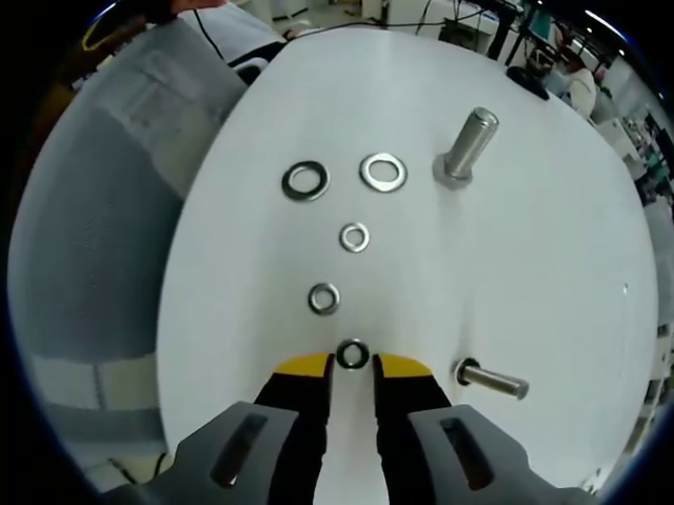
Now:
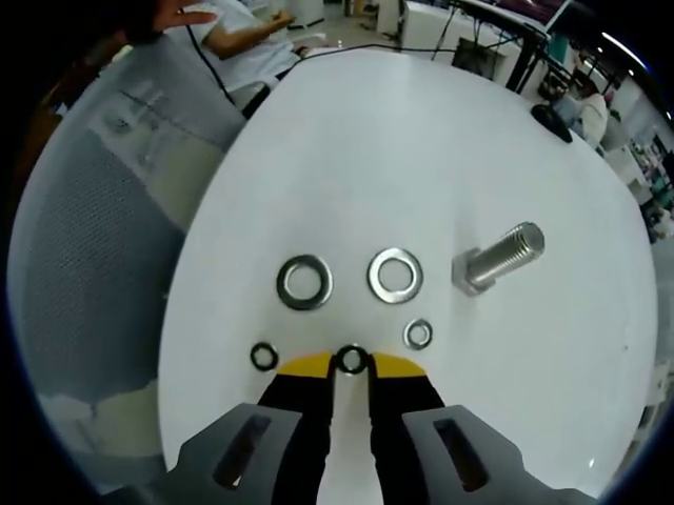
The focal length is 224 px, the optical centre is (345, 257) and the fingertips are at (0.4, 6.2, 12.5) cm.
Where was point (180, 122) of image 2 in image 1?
[188, 93]
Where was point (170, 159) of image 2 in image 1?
[176, 128]
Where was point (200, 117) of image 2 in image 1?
[206, 87]
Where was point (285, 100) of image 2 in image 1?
[283, 68]
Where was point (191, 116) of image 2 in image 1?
[198, 87]
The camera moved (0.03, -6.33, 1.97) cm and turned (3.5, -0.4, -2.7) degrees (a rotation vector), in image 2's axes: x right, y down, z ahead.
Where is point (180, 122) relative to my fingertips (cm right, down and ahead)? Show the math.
Same point in image 1: (188, 93)
Lens distortion: too large to triangulate
Estimated depth ≈ 14.7 cm
Right of the camera ≈ -16.5 cm
Down from the camera ≈ -13.6 cm
From the fingertips = (right, down, depth) - fingertips = (-16.5, -13.6, 14.7) - (0.4, 6.2, 12.5) = (-16.9, -19.8, 2.2) cm
If I closed now, would that point be between the fingertips? no
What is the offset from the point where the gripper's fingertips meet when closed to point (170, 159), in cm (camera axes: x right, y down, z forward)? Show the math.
Same point in image 1: (176, 128)
Lens distortion: too large to triangulate
Estimated depth ≈ 16.8 cm
Right of the camera ≈ -18.9 cm
Down from the camera ≈ -10.6 cm
From the fingertips = (right, down, depth) - fingertips = (-18.9, -10.6, 16.8) - (0.4, 6.2, 12.5) = (-19.3, -16.8, 4.3) cm
If I closed now, would that point be between the fingertips? no
